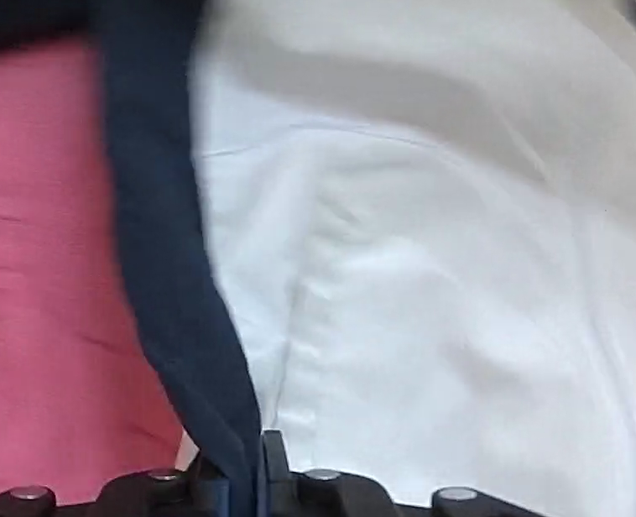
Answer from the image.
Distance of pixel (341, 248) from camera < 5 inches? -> No
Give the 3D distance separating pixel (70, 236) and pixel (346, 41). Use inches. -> It comes to 5 inches.
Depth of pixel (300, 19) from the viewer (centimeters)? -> About 25 centimeters.
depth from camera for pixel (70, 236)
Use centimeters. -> I'd say 19 centimeters.
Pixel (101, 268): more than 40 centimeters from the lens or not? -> No
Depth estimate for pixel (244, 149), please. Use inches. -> 8 inches or so.
